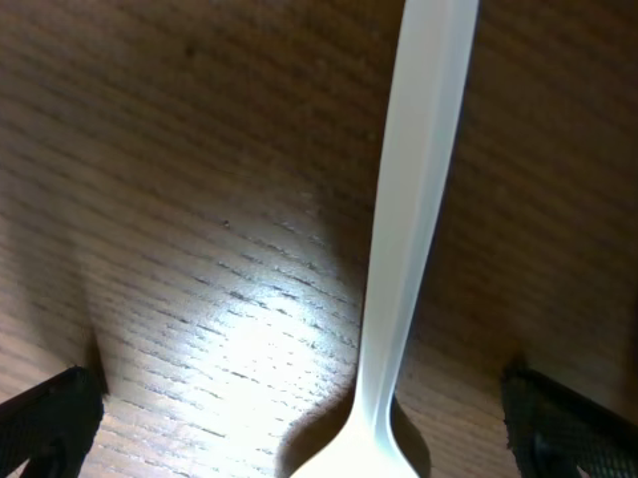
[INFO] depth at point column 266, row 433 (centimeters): 10.1
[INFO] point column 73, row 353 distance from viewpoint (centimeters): 9.2
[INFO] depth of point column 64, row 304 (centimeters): 8.7
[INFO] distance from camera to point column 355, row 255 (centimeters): 8.4
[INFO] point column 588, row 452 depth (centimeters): 7.1
